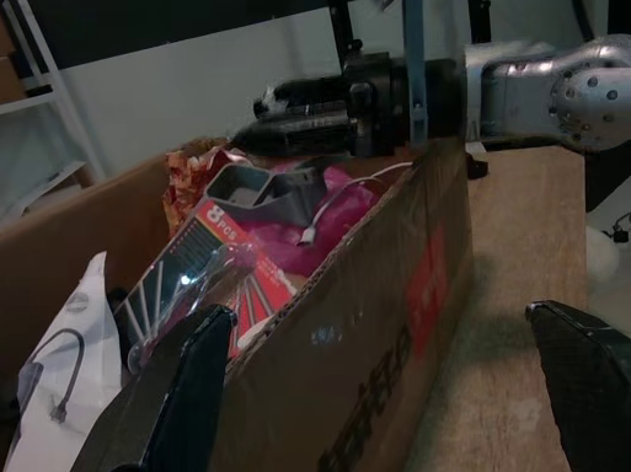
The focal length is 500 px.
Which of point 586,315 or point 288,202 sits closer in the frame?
point 586,315

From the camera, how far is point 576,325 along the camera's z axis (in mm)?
86

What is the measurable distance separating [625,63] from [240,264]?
0.234 meters

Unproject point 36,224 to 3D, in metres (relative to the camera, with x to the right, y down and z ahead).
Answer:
(-0.209, -0.009, 0.378)

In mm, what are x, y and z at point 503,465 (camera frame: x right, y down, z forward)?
(113, 138, 292)

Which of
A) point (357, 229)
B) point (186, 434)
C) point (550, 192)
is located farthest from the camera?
point (550, 192)

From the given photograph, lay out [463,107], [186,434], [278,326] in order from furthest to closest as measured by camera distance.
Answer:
1. [463,107]
2. [278,326]
3. [186,434]

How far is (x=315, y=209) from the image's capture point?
1.159 feet

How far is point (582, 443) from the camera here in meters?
0.084

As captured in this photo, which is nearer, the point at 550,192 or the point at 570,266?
the point at 570,266

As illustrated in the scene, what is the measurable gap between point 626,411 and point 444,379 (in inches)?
12.22

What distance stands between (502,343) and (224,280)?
0.757 ft

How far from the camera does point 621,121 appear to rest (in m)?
0.260

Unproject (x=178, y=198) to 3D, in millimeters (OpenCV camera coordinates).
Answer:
(-122, -33, 450)

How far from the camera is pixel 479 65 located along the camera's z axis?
0.292 meters

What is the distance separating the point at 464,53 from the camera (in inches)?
11.88

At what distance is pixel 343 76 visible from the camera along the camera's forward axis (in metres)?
0.314

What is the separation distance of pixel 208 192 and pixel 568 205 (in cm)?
43.7

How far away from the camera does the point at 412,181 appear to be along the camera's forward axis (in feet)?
0.976

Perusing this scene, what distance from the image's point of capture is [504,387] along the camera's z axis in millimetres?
346

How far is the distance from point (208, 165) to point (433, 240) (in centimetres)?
20.4

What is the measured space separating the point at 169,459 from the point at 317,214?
0.924 ft
